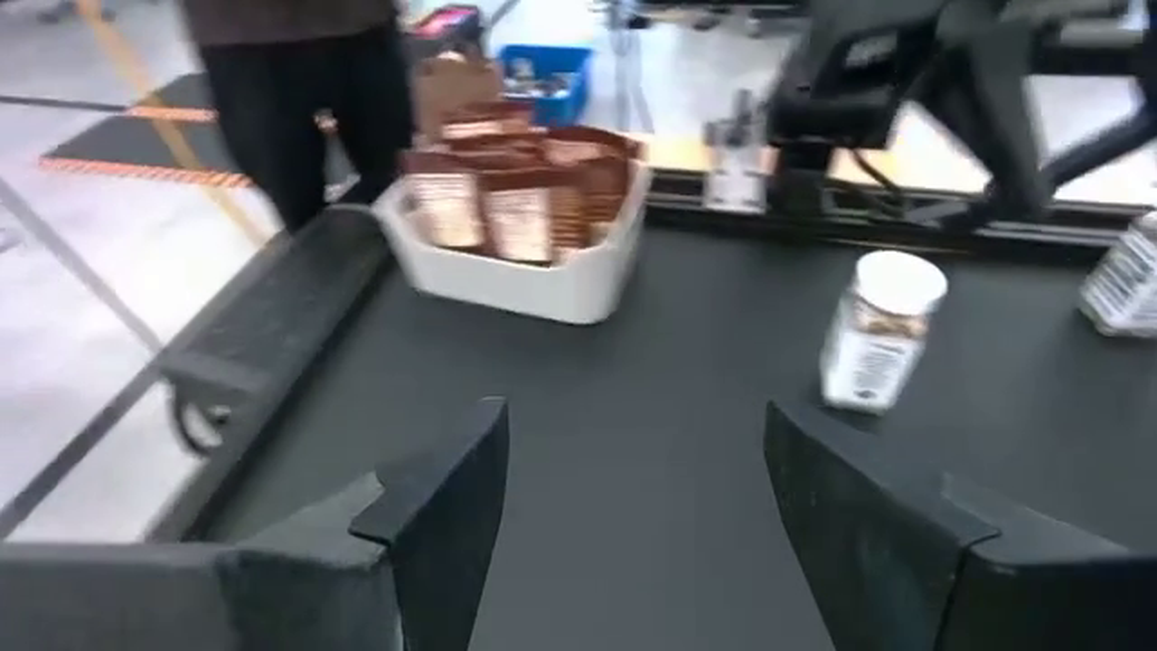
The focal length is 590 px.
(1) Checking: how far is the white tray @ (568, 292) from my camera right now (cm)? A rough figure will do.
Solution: about 45 cm
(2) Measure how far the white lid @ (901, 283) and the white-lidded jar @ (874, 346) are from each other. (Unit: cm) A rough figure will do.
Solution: about 4 cm
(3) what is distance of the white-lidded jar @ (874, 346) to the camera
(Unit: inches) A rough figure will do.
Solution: about 14 in
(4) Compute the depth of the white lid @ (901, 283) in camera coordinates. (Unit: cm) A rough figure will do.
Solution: about 34 cm
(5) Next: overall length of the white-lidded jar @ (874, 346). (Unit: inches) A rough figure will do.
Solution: about 4 in
